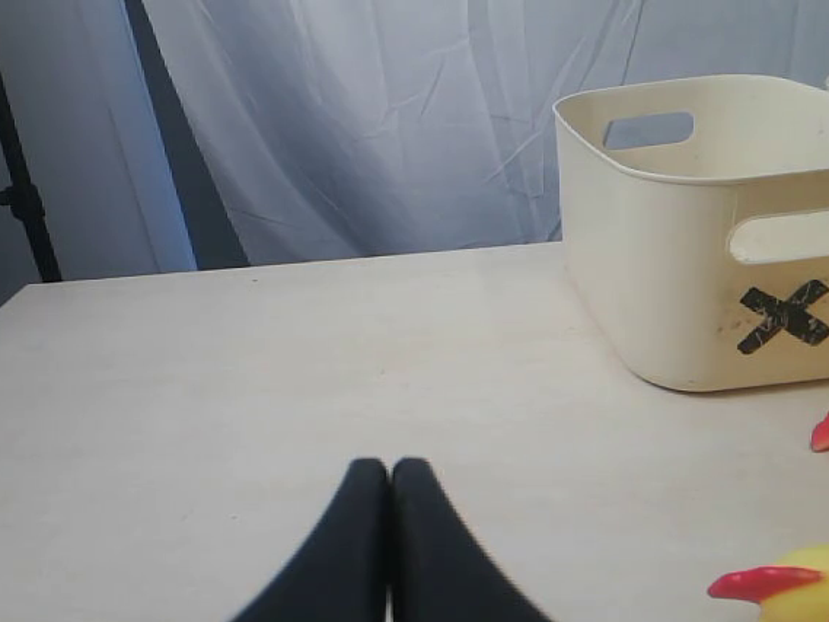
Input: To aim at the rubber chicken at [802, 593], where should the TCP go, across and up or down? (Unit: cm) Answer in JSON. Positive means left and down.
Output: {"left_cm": -15.1, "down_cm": 11.6}
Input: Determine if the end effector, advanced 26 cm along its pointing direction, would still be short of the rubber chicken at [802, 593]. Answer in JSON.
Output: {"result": false}
